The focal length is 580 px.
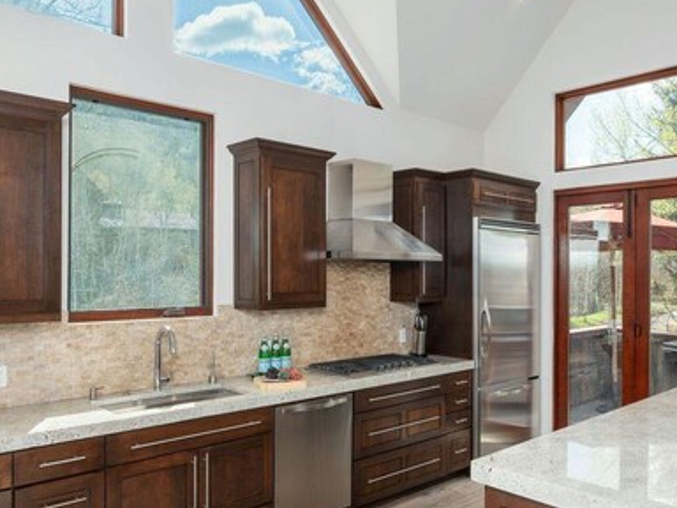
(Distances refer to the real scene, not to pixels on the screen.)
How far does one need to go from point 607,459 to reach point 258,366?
2.65 m

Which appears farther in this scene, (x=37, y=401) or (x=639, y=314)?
(x=639, y=314)

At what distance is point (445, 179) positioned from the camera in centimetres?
494

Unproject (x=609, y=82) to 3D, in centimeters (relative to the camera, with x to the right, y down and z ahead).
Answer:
(239, -152, 490)

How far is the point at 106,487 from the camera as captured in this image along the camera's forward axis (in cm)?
296

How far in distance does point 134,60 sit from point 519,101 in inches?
138

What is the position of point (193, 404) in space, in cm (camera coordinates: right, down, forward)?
(-76, 81, 326)

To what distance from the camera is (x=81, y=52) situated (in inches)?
141

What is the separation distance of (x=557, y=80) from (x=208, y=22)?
3094 mm

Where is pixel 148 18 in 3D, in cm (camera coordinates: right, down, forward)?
(-113, -144, 382)

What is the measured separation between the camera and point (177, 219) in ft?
13.1

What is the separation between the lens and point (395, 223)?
4982mm

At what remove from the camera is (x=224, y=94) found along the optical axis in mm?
4125

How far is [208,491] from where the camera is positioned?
10.7 ft

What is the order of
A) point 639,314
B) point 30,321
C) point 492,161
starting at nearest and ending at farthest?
point 30,321
point 639,314
point 492,161

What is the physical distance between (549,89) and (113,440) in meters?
4.56

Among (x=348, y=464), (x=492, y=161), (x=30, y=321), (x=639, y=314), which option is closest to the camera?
(x=30, y=321)

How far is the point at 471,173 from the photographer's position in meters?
4.68

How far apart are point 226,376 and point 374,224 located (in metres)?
1.49

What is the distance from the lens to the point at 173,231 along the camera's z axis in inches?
157

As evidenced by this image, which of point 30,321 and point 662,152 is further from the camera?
point 662,152

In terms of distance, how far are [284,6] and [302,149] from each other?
1263 mm

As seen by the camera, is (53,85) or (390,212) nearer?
(53,85)
